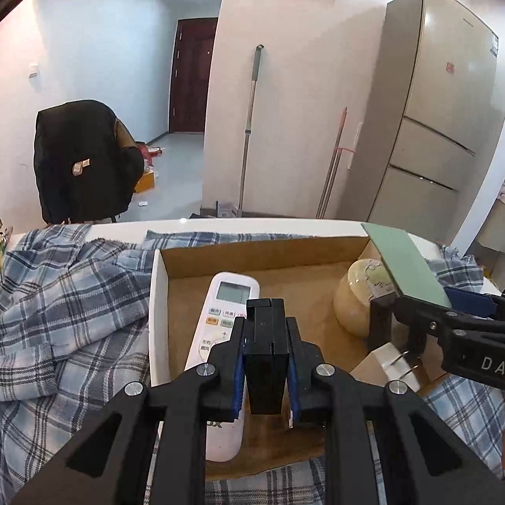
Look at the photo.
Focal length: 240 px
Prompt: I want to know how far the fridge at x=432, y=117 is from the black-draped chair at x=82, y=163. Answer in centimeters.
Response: Roughly 164.7 centimeters in a straight line.

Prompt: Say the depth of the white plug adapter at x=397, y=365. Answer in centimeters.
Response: I'd estimate 13.7 centimeters.

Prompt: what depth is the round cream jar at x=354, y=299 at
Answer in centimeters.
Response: About 19.1 centimeters from the camera.

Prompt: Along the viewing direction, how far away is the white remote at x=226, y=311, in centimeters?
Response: Estimated at 16.9 centimeters.

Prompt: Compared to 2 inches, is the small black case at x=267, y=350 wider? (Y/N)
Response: N

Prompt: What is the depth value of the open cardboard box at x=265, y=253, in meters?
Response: I'd say 0.236 meters.

